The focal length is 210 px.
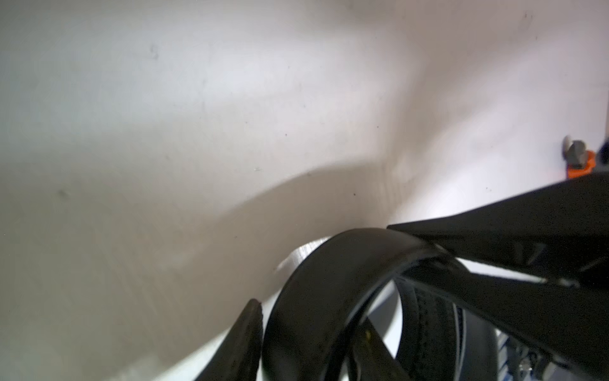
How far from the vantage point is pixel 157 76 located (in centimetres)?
7.2

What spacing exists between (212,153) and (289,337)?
7.0cm

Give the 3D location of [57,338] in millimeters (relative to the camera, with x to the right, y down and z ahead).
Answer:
(-84, 48, 73)

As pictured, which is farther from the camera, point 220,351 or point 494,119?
point 494,119

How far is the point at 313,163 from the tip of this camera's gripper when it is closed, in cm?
6.3

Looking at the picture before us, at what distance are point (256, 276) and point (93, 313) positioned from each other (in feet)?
0.194

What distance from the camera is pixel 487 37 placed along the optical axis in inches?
6.35

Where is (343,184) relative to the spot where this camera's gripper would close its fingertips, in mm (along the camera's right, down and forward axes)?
(21, -53, 19)

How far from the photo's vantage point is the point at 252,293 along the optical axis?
0.103m

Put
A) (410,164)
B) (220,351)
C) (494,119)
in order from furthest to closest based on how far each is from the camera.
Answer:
(494,119), (410,164), (220,351)

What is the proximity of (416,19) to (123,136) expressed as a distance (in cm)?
15.7

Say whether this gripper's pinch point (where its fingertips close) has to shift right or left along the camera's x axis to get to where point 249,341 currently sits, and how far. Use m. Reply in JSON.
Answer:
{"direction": "left", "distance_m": 0.019}

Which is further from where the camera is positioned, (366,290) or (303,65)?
(303,65)

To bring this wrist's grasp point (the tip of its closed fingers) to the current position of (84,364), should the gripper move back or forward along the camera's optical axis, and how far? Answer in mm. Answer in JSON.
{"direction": "back", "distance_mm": 18}

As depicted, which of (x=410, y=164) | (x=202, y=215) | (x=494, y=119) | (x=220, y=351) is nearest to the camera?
(x=220, y=351)

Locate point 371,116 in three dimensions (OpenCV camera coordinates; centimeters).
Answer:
(3.7, -3.7, 11.5)

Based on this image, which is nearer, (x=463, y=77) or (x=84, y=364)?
(x=84, y=364)

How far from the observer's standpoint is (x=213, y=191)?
8.7 cm

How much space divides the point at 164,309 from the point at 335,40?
133 mm

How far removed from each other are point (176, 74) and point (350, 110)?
7.6 cm

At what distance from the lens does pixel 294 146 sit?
0.320 ft

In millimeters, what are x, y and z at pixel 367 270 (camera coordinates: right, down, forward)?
(23, 27, 78)

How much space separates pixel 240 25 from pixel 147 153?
2.21 inches

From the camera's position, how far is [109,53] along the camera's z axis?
0.066 m

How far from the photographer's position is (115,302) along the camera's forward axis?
7.9 cm

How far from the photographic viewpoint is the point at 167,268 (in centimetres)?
8.5

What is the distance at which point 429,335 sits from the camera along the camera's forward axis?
137mm
